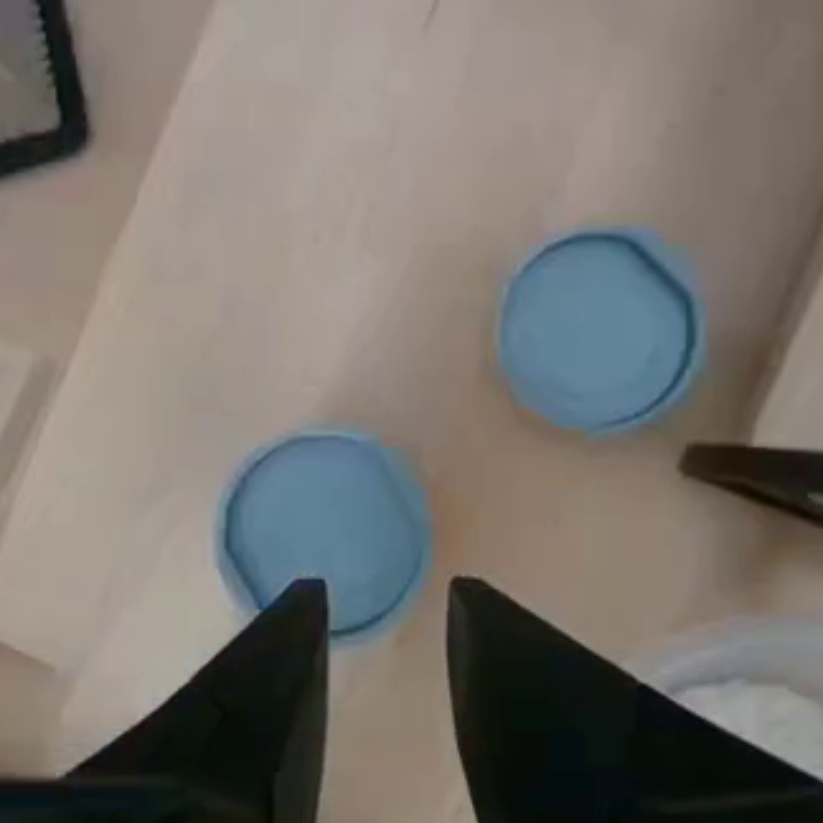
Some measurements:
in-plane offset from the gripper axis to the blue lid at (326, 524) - Left 0.2 in and down 1.8 in.
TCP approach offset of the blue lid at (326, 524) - 5.1 in.
